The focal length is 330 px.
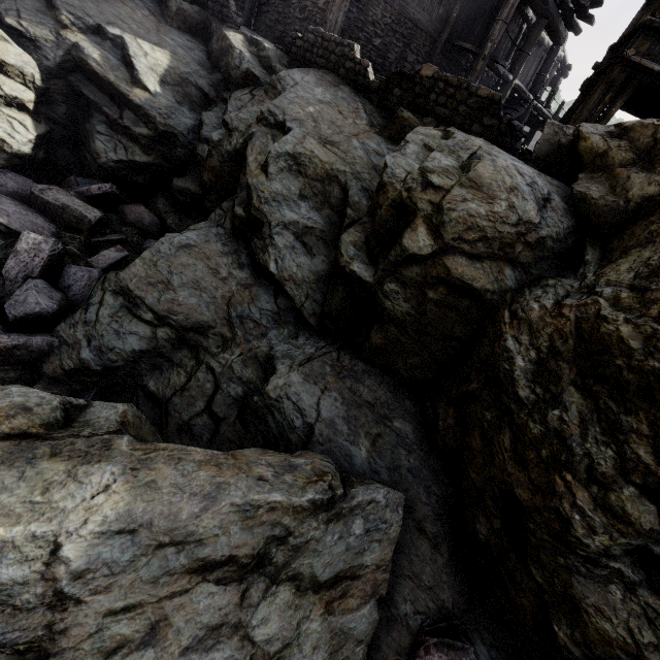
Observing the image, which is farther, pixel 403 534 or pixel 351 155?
pixel 351 155

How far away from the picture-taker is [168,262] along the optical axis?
5.91 m

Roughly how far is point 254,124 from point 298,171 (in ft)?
6.53

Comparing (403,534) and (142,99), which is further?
(142,99)

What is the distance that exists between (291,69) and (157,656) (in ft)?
34.3

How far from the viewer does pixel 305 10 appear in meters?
10.8

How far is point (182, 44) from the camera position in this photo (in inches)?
343

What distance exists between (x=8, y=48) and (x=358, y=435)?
32.5ft

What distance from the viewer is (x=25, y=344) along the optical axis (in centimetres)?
519

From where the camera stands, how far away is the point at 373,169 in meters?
6.32

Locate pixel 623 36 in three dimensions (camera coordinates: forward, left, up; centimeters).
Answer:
(985, -876, 876)

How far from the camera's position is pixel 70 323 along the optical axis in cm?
549

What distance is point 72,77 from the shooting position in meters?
7.55

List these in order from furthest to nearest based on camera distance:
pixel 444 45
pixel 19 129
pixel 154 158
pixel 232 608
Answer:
pixel 444 45, pixel 154 158, pixel 19 129, pixel 232 608

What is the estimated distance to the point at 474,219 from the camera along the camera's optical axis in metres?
3.83

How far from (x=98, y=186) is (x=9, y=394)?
21.6 ft

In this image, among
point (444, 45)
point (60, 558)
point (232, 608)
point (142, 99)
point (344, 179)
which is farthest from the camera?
point (444, 45)

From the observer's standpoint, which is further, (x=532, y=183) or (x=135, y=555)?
(x=532, y=183)

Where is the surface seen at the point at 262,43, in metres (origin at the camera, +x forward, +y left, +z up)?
(8.76, 1.79, 7.59)

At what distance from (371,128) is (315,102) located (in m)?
1.38

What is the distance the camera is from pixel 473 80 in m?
12.1

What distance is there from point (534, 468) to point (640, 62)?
11.3 metres

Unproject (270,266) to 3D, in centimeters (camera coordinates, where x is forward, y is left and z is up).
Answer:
(583, 105, 112)
